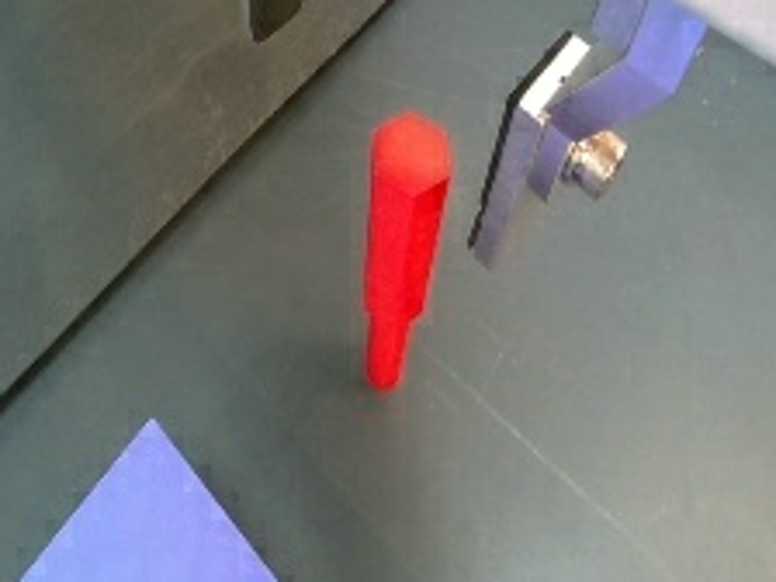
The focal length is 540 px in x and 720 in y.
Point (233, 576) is 5.4 cm above the table.
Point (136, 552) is 5.4 cm above the table.
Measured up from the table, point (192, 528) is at 5.4 cm.
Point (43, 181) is 4.0 cm above the table.
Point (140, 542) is 5.4 cm above the table.
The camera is 20.8 cm above the table.
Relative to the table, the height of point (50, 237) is 2.9 cm.
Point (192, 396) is 0.0 cm above the table.
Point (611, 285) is 0.0 cm above the table.
